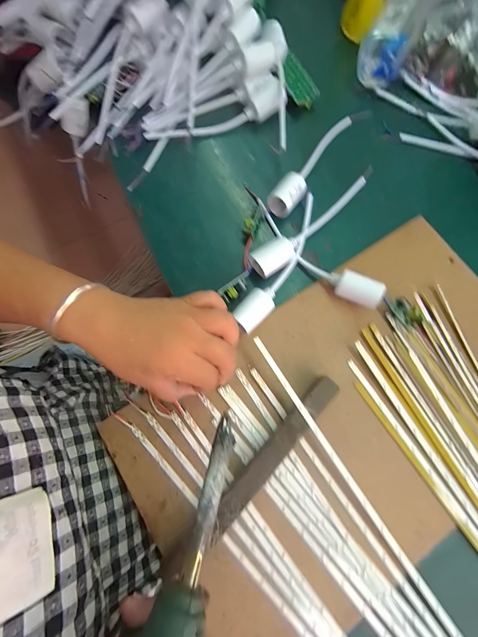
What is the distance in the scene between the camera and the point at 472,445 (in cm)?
25.0

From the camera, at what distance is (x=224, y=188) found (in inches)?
12.39

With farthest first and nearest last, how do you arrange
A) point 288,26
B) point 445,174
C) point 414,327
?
point 288,26 > point 445,174 > point 414,327

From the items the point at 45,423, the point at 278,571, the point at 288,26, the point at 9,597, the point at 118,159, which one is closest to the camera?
the point at 9,597

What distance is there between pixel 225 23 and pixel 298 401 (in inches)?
17.56

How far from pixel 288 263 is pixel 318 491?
23.0 cm

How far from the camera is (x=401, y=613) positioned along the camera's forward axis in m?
0.22

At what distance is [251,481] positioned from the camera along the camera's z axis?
228mm

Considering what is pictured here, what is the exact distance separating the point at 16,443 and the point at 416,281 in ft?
1.31

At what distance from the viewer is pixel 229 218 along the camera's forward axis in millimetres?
305

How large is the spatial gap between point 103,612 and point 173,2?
586 millimetres

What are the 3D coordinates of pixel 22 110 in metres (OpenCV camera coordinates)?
(-0.324, -0.312, 0.388)

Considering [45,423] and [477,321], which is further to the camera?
[477,321]

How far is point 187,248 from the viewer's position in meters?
0.30

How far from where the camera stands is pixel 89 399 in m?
0.29

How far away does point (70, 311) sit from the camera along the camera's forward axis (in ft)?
0.66

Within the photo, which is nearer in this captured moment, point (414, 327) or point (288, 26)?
point (414, 327)

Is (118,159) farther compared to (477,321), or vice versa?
(118,159)

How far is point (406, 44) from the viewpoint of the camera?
34.4 centimetres

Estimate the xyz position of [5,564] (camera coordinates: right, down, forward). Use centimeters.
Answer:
(-12.9, 13.6, 14.3)

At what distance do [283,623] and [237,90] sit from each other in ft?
1.85

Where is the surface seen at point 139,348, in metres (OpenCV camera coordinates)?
(-0.075, 0.022, 0.196)

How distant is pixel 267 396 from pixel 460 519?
21.2 centimetres
